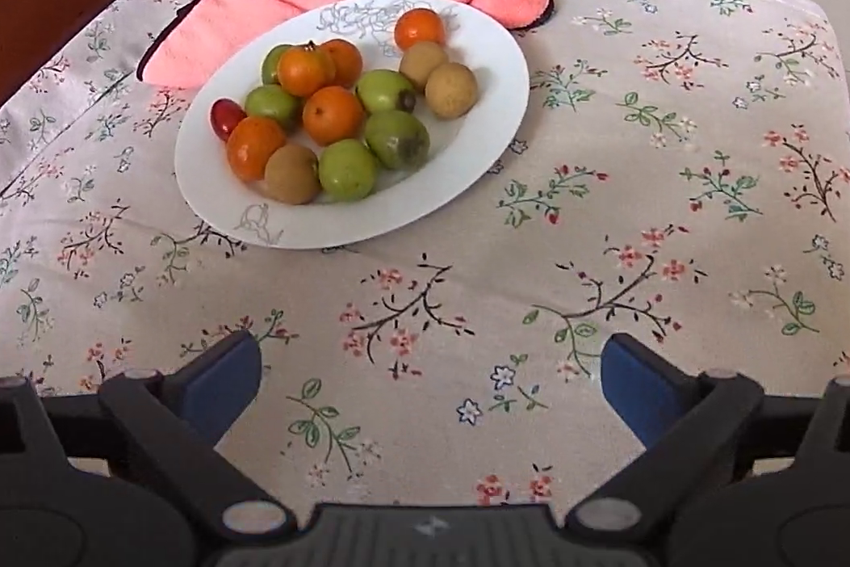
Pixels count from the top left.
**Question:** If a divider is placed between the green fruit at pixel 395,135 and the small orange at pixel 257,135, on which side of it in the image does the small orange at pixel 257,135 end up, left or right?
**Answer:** Left.

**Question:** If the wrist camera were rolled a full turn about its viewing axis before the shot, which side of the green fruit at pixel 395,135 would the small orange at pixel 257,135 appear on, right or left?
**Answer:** Left.

